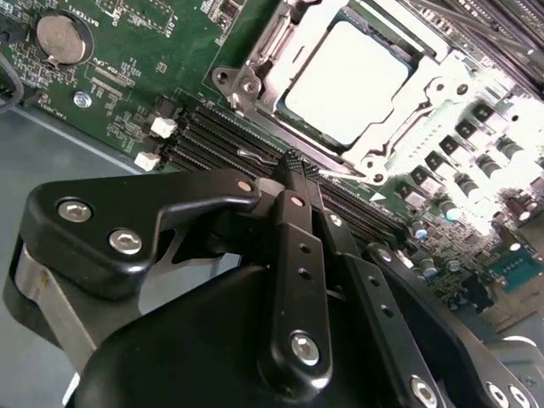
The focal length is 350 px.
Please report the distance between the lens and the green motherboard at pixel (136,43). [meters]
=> about 0.153 m
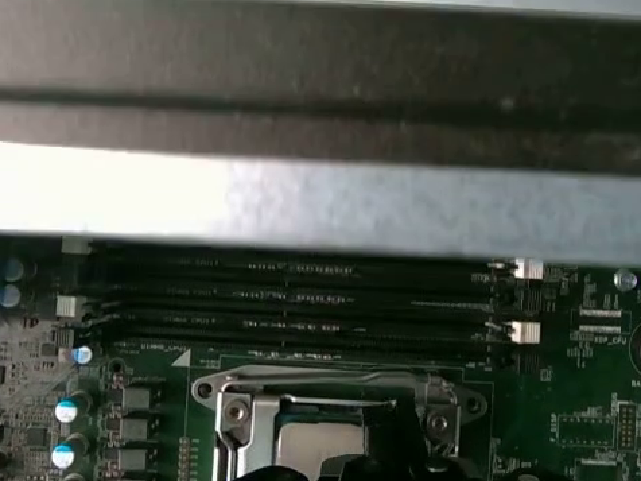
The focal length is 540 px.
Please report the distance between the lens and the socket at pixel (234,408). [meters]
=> about 0.186 m
